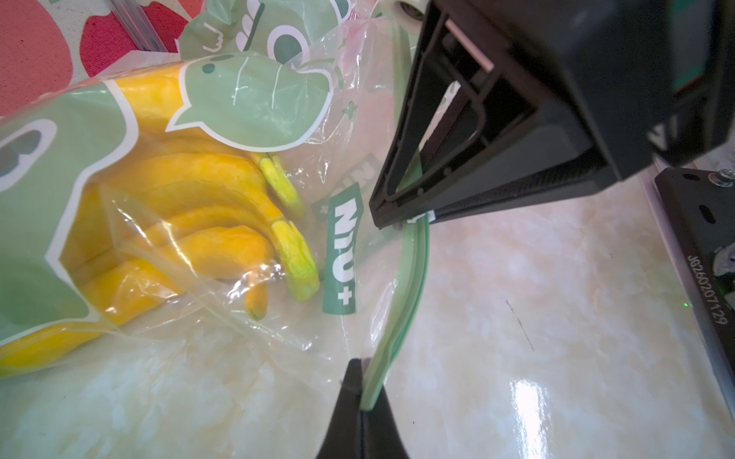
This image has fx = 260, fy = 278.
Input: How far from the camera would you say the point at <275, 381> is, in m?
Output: 0.158 metres
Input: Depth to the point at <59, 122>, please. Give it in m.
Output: 0.122 metres
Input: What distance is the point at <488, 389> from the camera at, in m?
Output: 0.146 metres
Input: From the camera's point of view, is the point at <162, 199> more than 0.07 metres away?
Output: yes
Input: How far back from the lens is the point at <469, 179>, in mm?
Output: 77 millimetres
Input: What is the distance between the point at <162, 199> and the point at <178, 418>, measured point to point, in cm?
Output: 12.1 centimetres
